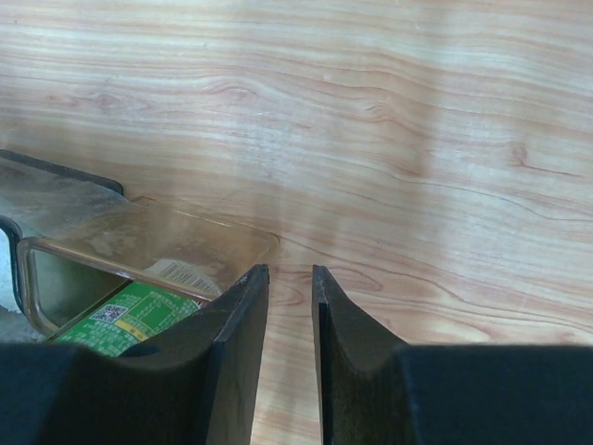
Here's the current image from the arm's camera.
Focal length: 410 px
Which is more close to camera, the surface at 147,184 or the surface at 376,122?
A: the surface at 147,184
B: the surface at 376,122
B
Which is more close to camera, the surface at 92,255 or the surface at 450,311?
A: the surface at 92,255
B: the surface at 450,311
A
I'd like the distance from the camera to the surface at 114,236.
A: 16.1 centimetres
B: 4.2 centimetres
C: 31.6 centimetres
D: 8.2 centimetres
A
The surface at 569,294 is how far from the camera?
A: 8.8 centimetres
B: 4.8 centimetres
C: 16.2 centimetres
C
